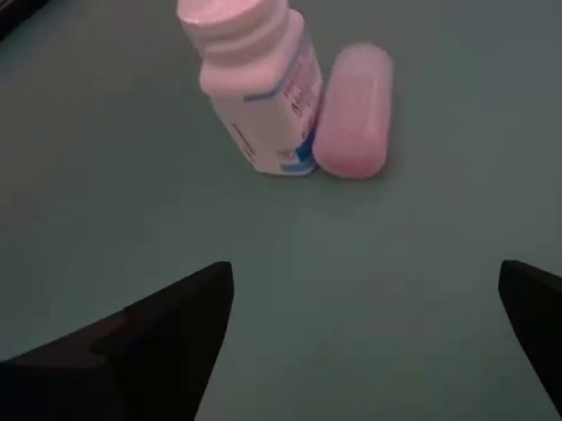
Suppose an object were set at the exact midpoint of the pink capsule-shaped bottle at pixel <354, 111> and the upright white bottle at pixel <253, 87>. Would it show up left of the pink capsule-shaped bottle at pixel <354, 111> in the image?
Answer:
yes
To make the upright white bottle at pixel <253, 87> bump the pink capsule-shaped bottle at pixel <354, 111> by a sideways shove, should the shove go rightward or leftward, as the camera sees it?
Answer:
rightward
